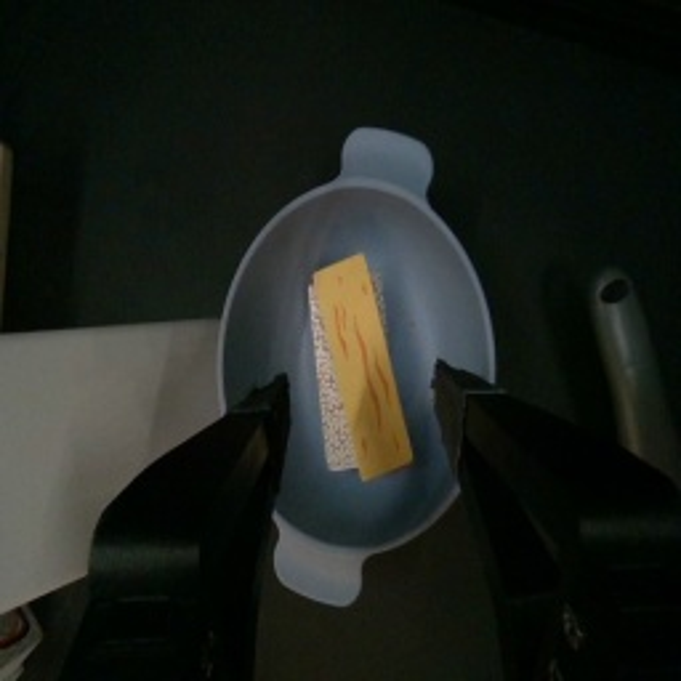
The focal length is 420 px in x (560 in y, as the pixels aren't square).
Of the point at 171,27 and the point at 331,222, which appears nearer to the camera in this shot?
the point at 331,222

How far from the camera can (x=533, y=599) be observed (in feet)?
0.329

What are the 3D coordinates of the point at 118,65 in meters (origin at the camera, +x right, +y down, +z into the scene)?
(-0.146, -0.137, 0.273)

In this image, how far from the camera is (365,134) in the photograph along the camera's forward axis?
7.65 inches

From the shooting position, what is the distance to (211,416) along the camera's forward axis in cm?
22.1

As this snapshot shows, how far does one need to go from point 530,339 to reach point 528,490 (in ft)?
0.529

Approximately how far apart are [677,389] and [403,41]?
0.209m

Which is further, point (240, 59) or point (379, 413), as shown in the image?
point (240, 59)

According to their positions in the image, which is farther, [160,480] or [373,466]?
[373,466]

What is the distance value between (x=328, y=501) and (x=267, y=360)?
0.210ft

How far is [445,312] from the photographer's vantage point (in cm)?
21.2

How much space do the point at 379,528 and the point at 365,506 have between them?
14mm

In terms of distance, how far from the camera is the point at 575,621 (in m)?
0.073

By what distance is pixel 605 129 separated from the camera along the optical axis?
8.92 inches

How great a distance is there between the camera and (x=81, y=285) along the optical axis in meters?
0.274

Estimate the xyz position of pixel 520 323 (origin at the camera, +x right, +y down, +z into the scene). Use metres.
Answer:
(0.100, -0.008, 0.232)

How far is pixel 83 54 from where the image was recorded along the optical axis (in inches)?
10.90
